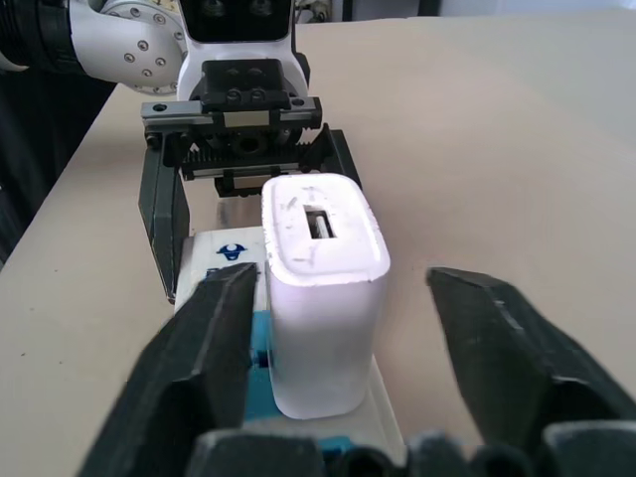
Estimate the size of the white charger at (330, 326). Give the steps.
Real span: about 6.8 cm
Edge pixels: (322, 174), (335, 414)
Span in pixels = sqrt((335 - 322)^2 + (414 - 174)^2) = 240 px
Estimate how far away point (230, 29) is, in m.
0.16
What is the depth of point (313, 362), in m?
0.10
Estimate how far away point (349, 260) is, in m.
0.09
